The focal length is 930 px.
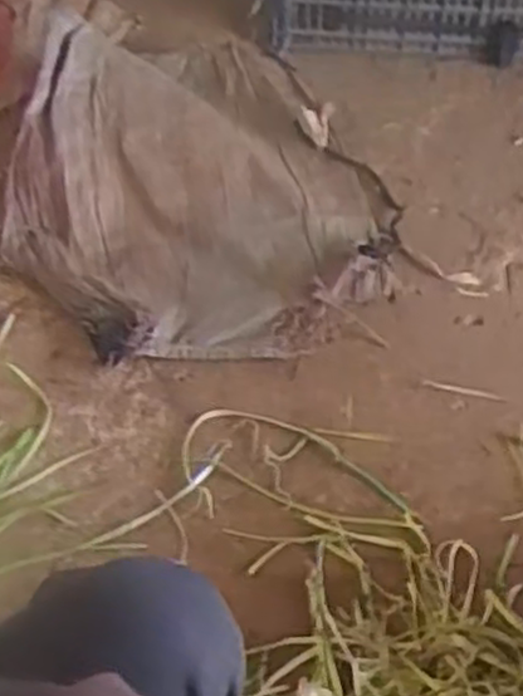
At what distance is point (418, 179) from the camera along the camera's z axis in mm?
1371

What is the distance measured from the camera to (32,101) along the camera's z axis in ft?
4.61

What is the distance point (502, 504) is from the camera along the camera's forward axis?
3.274 ft

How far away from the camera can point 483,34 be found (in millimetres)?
1585

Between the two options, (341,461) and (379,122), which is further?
(379,122)

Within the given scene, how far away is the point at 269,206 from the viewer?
1292mm

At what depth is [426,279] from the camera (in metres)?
1.24

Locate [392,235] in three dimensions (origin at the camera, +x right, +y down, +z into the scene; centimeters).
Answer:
(18.0, -15.0, 128.3)

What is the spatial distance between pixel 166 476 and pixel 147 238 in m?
0.39

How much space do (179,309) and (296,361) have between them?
0.17 metres

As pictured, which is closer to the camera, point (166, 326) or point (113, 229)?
point (166, 326)

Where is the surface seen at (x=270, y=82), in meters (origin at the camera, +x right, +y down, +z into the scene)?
(0.017, -0.405, 1.505)

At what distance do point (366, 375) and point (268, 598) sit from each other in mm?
328

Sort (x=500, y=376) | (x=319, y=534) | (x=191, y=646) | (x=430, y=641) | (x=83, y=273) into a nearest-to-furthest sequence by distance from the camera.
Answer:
(x=191, y=646)
(x=430, y=641)
(x=319, y=534)
(x=500, y=376)
(x=83, y=273)

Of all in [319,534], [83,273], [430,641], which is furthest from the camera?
[83,273]

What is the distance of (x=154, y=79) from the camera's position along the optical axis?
1.46 m

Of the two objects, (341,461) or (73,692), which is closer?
(73,692)

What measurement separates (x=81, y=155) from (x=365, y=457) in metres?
0.61

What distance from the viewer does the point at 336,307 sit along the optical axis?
119.5cm

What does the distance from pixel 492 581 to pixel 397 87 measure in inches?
35.72

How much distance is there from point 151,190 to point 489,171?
1.586 feet

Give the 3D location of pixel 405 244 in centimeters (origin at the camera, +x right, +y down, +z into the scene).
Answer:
(19.8, -14.0, 129.1)

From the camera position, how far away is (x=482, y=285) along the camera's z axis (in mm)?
1238
